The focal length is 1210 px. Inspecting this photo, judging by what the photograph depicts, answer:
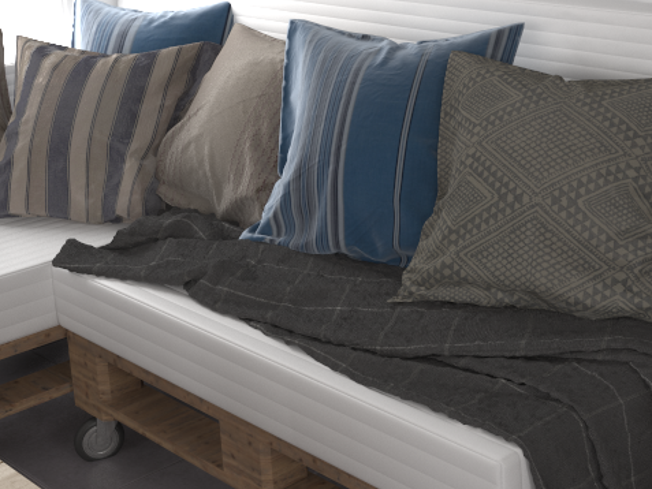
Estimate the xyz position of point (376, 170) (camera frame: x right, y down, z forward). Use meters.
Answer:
(0.09, -0.13, 2.19)

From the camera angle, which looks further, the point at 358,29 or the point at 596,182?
the point at 358,29

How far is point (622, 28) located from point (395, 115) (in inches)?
17.2

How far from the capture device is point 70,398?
114 inches

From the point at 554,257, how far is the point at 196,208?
3.12ft

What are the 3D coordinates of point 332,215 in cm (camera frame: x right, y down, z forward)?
(1, -5, 224)

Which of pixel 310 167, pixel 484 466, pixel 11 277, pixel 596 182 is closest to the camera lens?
pixel 484 466

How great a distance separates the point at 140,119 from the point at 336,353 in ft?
3.22

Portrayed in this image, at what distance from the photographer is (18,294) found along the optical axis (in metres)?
2.46

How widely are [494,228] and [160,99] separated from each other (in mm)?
1048

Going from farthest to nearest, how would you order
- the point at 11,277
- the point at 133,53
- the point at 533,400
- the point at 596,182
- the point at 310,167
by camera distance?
the point at 133,53 > the point at 11,277 > the point at 310,167 > the point at 596,182 > the point at 533,400

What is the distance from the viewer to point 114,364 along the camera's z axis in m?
2.42

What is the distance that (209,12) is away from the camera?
2.97 metres

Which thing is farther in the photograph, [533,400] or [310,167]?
[310,167]

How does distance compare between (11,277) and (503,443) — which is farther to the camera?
(11,277)

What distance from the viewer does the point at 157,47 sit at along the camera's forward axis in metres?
2.95

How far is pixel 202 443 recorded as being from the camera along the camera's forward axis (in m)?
2.31

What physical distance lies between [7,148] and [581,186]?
4.61 ft

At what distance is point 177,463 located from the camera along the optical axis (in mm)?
2567

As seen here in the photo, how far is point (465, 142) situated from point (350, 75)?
1.06 ft

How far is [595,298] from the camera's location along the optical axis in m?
1.88

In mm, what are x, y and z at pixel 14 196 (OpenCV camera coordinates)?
(-674, -109, 2721)

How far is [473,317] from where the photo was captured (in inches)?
76.8
